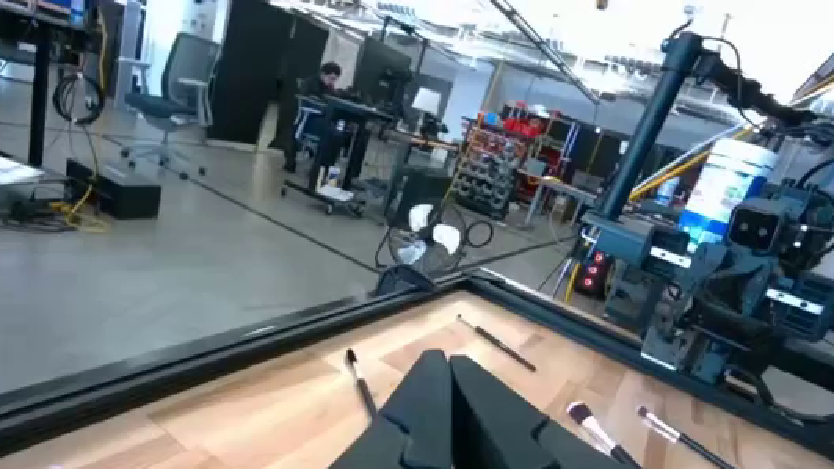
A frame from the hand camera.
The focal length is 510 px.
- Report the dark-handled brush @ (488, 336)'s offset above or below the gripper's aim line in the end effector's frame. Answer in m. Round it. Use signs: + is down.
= 0.15
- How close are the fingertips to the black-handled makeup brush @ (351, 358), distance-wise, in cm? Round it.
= 28
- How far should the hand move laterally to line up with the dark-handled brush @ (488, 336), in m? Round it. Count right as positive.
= 0.07
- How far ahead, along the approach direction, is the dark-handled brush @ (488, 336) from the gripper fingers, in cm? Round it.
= 34
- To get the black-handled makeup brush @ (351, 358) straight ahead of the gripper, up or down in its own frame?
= down
